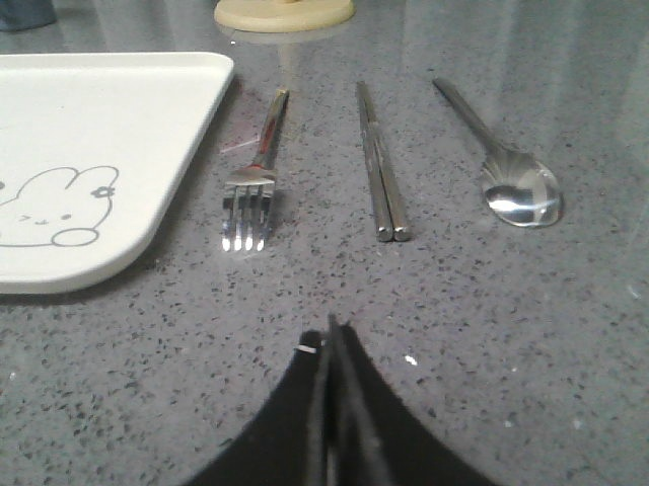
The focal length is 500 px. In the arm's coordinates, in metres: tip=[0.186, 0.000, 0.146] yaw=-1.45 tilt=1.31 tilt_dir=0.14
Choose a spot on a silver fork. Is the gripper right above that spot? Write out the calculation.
Silver fork: pixel (255, 182)
Going straight down, the gripper lands at: (343, 460)
Error right in the image ≈ -0.036 m
Error up in the image ≈ 0.125 m
Image right, in the arm's axes = (cos(yaw), sin(yaw)) = (cos(-1.45), sin(-1.45)) = (0.121, -0.993)
Image up, in the arm's axes = (-sin(yaw), cos(yaw)) = (0.993, 0.121)
Move = error right · image right + error up · image up = -0.036 · (0.121, -0.993) + 0.125 · (0.993, 0.121) = (0.120, 0.051) m
Target = tip + move = (0.186, 0.000) + (0.120, 0.051) = (0.306, 0.051) m
Distance to move = √(0.120² + 0.051²) = 0.130 m
Lined up (within 0.02 m)? 0.130 ≥ 0.02, so no
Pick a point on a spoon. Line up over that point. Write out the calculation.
Spoon: pixel (507, 163)
Going straight down, the gripper lands at: (343, 460)
Error right in the image ≈ 0.089 m
Error up in the image ≈ 0.151 m
Image right, in the arm's axes = (cos(yaw), sin(yaw)) = (cos(-1.45), sin(-1.45)) = (0.121, -0.993)
Image up, in the arm's axes = (-sin(yaw), cos(yaw)) = (0.993, 0.121)
Move = error right · image right + error up · image up = 0.089 · (0.121, -0.993) + 0.151 · (0.993, 0.121) = (0.161, -0.070) m
Target = tip + move = (0.186, 0.000) + (0.161, -0.070) = (0.347, -0.070) m
Distance to move = √(0.161² + (-0.070)²) = 0.176 m
Lined up to begin with (within 0.02 m)? 0.176 ≥ 0.02, so no
